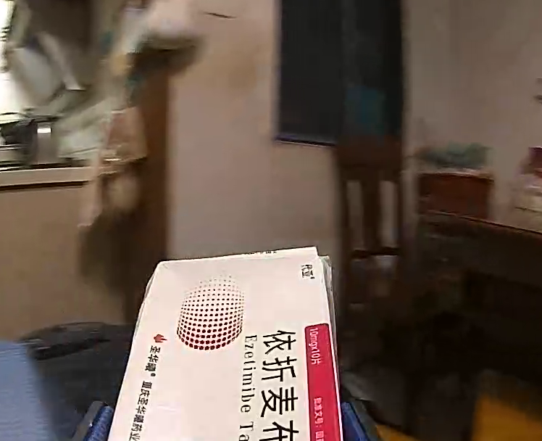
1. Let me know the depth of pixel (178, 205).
about 4.1ft
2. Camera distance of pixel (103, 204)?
about 4.0ft
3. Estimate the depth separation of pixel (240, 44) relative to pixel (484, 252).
about 2.3ft
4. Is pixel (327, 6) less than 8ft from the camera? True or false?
true
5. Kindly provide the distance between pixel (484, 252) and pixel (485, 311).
about 0.7ft
